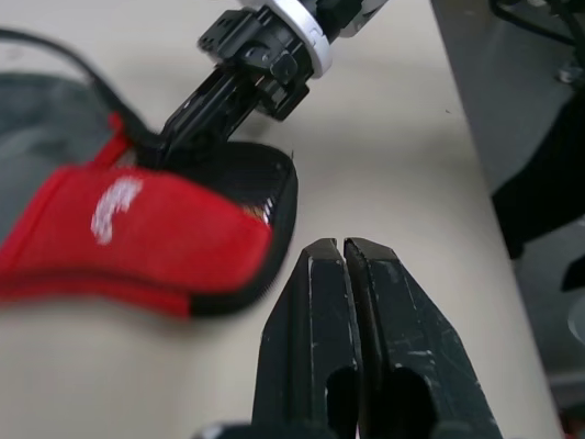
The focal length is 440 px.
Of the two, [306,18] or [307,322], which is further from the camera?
[306,18]

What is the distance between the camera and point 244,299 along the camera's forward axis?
8.19 inches

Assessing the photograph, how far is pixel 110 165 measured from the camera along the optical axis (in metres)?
0.250

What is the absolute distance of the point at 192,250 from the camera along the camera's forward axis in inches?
7.99

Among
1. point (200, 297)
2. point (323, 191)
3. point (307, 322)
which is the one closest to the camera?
point (307, 322)

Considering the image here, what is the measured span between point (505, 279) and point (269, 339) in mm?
210

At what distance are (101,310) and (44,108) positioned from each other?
15.2 centimetres

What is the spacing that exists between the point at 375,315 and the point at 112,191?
18.1 centimetres

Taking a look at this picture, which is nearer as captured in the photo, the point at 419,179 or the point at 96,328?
the point at 96,328

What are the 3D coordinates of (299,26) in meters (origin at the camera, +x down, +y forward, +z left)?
(-0.098, 0.218, -0.003)

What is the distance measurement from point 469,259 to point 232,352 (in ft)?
0.466

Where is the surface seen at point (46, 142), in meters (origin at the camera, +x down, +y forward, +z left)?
(-0.047, 0.261, 0.147)

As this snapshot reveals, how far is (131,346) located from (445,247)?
174 millimetres

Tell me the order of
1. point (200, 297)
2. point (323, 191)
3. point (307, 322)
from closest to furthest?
point (307, 322) < point (200, 297) < point (323, 191)

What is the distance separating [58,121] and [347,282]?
26.2cm

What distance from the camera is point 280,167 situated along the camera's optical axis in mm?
249

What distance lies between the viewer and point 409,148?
305 millimetres

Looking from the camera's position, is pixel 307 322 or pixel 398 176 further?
pixel 398 176

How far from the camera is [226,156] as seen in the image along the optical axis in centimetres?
25.3

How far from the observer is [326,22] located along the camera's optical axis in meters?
0.231

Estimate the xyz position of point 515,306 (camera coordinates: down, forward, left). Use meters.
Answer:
(0.047, 0.226, -0.119)

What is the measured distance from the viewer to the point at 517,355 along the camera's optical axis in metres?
0.208

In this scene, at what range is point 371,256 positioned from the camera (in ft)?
0.262
